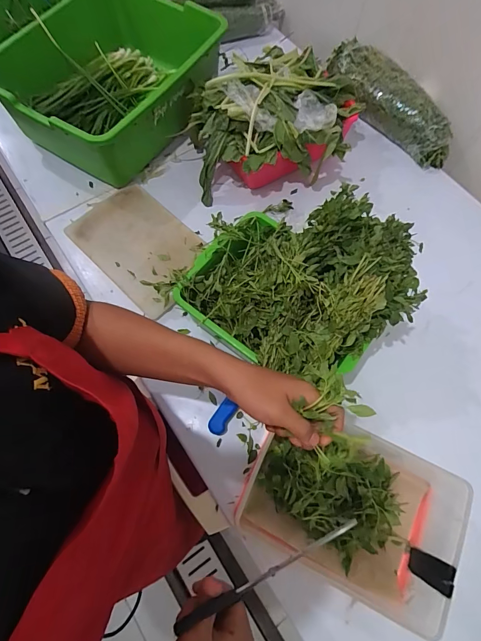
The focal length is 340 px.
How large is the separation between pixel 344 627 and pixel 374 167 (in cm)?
88.4

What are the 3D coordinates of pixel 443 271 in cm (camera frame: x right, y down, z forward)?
(42.5, -10.2, 72.8)

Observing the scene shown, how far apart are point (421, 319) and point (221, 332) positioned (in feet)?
1.346

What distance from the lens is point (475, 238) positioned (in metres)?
0.770

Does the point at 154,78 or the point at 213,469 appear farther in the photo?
the point at 154,78

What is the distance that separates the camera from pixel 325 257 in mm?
552

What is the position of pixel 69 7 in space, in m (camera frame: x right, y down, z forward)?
(-0.420, -0.765, 0.856)

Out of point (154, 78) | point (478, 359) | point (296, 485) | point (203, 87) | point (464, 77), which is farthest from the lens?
point (154, 78)

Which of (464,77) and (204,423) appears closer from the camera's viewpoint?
(204,423)

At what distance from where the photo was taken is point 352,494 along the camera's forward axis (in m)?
0.499

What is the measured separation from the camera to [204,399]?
0.598 m

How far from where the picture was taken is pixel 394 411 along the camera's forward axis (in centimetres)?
59.8

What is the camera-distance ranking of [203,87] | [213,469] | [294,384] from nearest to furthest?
[294,384], [213,469], [203,87]

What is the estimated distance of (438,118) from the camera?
781mm

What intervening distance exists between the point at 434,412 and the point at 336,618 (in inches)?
14.16

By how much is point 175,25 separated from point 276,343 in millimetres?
860

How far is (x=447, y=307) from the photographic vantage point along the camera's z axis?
698 millimetres

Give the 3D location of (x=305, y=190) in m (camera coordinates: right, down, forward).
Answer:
(0.147, -0.293, 0.789)

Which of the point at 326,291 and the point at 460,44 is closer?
the point at 326,291

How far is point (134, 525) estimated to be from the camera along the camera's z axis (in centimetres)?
34.5

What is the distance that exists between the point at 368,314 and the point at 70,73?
33.95 inches

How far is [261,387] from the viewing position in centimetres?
36.3

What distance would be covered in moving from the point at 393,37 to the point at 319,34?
0.575 metres
